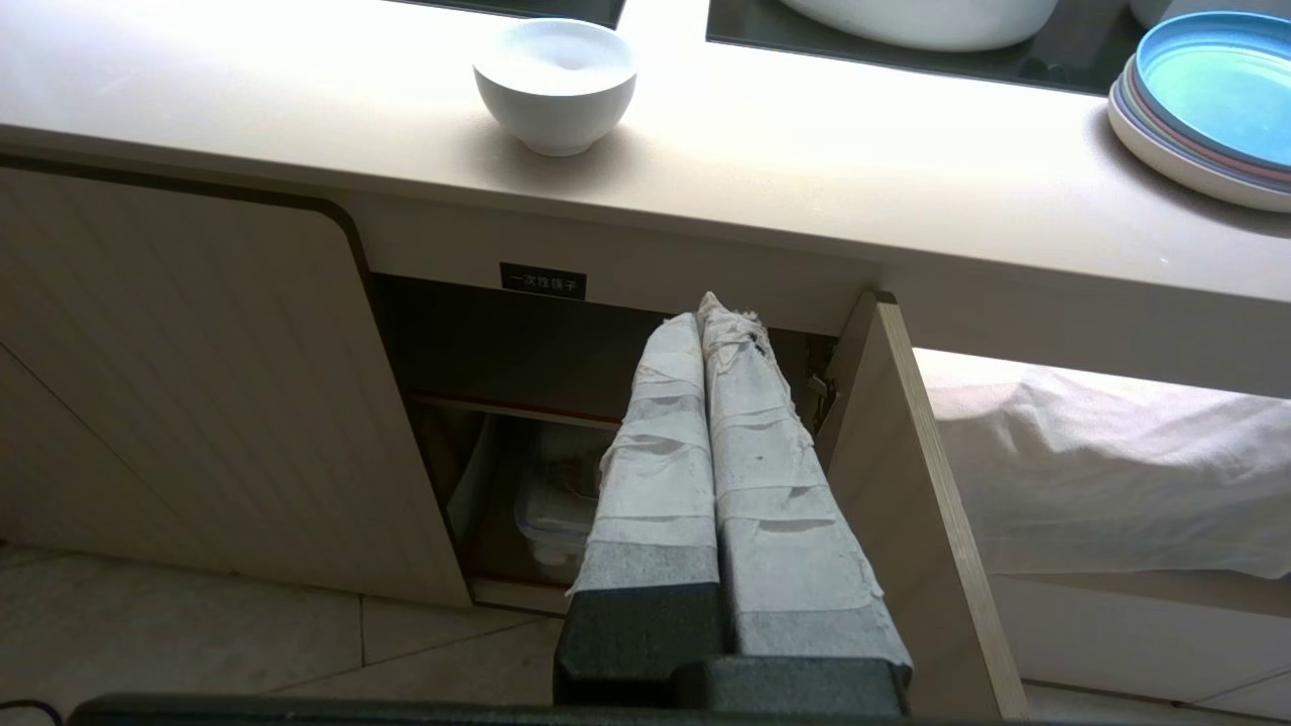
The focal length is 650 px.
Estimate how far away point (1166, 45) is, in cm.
53.9
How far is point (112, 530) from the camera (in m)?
1.03
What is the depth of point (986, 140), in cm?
53.9
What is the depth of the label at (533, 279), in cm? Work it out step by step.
True span ≈ 6.7 cm
Edges: (501, 275), (585, 287)
Span in pixels = √((585 - 501)² + (287 - 275)²) = 85 px
Distance from the camera = focal length × true span / span in pixels = 650 × 6.7 / 85 = 51.2 cm
